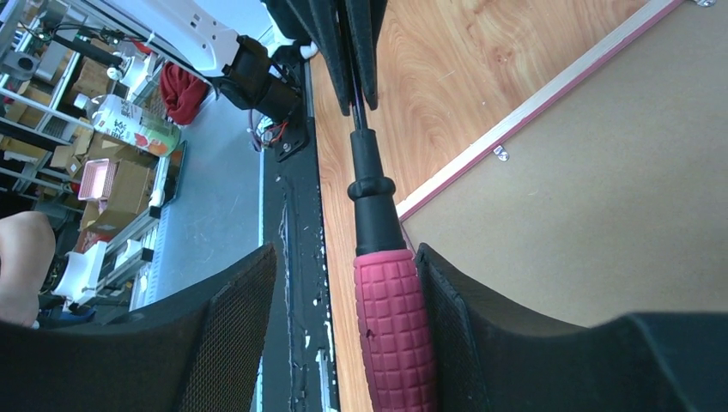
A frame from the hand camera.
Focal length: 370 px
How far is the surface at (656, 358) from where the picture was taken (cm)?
About 3.2 cm
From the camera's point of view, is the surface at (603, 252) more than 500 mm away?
No
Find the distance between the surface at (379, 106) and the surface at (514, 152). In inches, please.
About 8.3 in
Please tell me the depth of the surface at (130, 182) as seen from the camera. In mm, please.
About 2740 mm
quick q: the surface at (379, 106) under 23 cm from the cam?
No
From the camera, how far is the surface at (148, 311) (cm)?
About 8.2 cm
